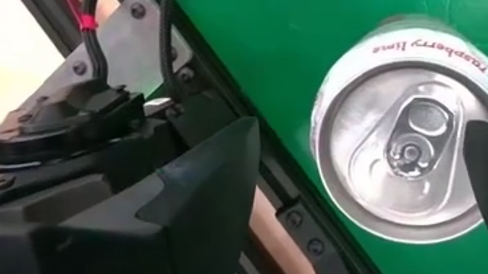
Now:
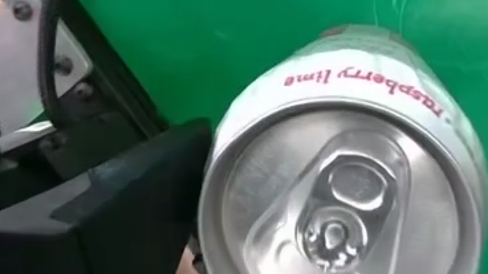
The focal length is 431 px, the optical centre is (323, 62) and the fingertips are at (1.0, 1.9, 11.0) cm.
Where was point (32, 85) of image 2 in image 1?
[153, 67]
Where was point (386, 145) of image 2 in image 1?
[446, 91]
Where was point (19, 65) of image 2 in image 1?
[136, 54]
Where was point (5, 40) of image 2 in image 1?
[124, 34]
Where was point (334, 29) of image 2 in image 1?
[393, 18]
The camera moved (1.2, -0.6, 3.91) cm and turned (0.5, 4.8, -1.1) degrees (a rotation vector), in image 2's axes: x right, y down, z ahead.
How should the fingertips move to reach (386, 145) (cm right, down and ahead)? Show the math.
Same point in image 1: (446, 91)
Lens distortion: small
With the camera's turn undone = (446, 91) rotated by (-0.5, -4.8, 1.1) degrees = (407, 96)
Disparity in y = 96 - 145 = -49 px
Pixels from centre = 96 - 62 = 34 px
Depth = (focal length × move down - pixels from centre × move ahead) / disparity = (431 × (-0.6) - 34 × 3.91) / (-49) = (-258.6 - 132.94) / (-49) = -391.54 / (-49) = 8.0 cm
Right of the camera = (x - centre x) × depth / focal length = (386 - 323) × 8.0 / 431 = 1.2 cm
Down from the camera = (y - centre y) × depth / focal length = (145 - 62) × 8.0 / 431 = 1.5 cm
From the fingertips = (right, down, depth) - fingertips = (1.2, 1.5, 8.0) - (1.0, 1.9, 11.0) = (0.2, -0.4, -3.0) cm
Between the fingers? maybe
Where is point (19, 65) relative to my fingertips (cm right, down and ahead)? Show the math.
Same point in image 1: (136, 54)
Lens distortion: small
With the camera's turn undone = (136, 54) rotated by (-0.5, -4.8, 1.1) degrees = (92, 53)
Disparity in x = 92 - 19 = 73 px
Pixels from centre = 92 - 323 = -231 px
Depth = (focal length × move right - pixels from centre × move ahead) / disparity = (431 × 1.2 - (-231) × 3.91) / 73 = (517.2 - (-903.21)) / 73 = 1420.41 / 73 = 19.5 cm
Right of the camera ≈ -13.9 cm
Down from the camera ≈ 0.2 cm
From the fingertips = (right, down, depth) - fingertips = (-13.9, 0.2, 19.5) - (1.0, 1.9, 11.0) = (-14.9, -1.7, 8.5) cm
Between the fingers? no
